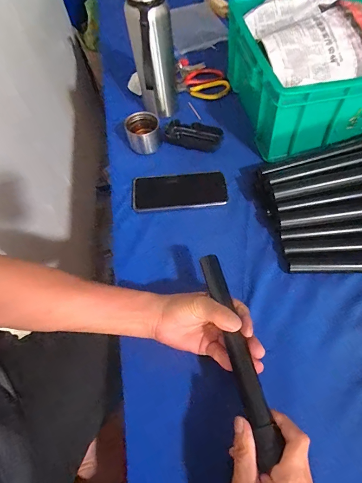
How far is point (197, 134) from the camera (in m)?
0.595
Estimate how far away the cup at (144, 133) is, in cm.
59.0
